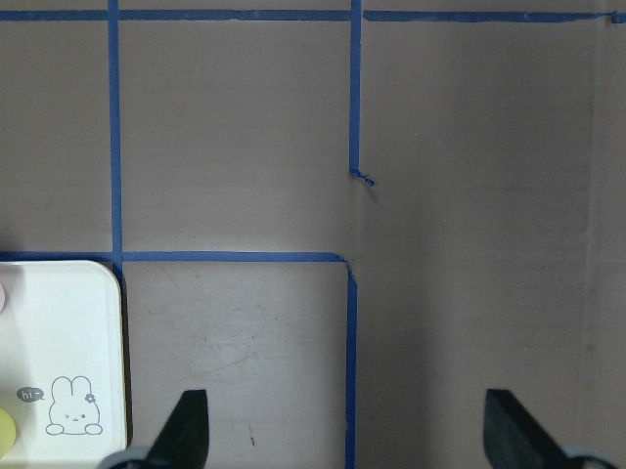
Work out how far pixel 515,99 is from the camera's viewpoint. In cm, please. Leave out the unit.
Answer: 45.3
Let me know the depth of pixel 587,430. In cm, please. Leave out the unit.
Answer: 47.4
Along the viewing direction, how far away is pixel 86,74 (cm)? Leave out the unit.
Answer: 45.4
Distance of pixel 183,332 from the lens (cm)? Leave out the unit.
Answer: 47.0
How far away does pixel 605,193 sit from the point where this was shot (cm)? Leave out the unit.
Answer: 45.9
Please compute the straight-line distance between pixel 86,74 and pixel 515,99. In cm, please. Leave out the unit.
Answer: 43.1
